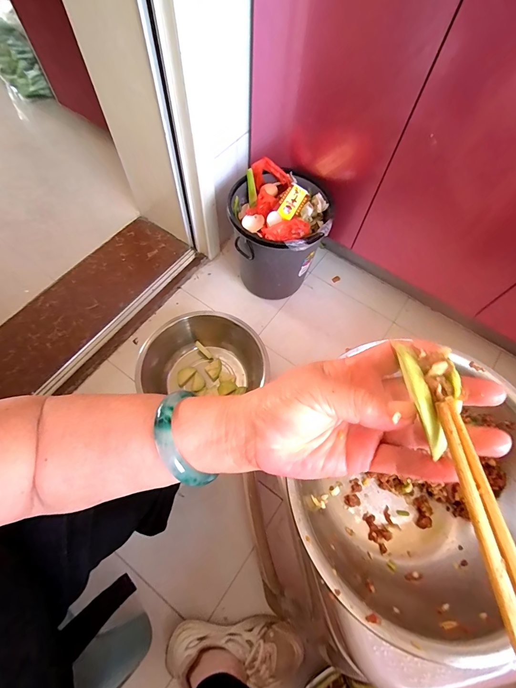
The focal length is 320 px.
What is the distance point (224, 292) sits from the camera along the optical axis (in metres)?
1.01

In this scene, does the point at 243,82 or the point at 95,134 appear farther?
the point at 95,134

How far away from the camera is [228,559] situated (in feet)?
2.37

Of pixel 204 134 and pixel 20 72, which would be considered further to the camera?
pixel 20 72

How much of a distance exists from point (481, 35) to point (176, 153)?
846 mm

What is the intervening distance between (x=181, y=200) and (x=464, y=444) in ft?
3.10

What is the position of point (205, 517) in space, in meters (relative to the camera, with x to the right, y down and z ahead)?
(-0.126, 0.419, 0.768)

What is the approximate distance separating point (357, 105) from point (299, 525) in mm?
1062

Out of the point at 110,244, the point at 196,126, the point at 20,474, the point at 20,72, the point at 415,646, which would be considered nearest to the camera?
the point at 415,646

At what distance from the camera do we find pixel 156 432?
0.23 meters

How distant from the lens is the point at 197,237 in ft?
3.30

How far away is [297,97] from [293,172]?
219 mm

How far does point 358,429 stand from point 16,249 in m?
1.31

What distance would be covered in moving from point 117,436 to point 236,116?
32.77 inches

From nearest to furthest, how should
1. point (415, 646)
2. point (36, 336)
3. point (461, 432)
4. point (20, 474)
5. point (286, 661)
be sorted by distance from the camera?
point (461, 432)
point (415, 646)
point (20, 474)
point (286, 661)
point (36, 336)

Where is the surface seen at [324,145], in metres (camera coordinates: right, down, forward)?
(0.198, -0.595, 0.959)

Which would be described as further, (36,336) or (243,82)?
(36,336)

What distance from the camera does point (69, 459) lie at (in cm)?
24.6

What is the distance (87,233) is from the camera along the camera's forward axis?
3.593ft

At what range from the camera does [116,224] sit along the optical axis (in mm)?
1088

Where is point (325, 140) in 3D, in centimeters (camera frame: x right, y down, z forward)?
(20.2, -60.4, 95.0)

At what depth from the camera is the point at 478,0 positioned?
29.71 inches

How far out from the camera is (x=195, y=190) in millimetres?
875
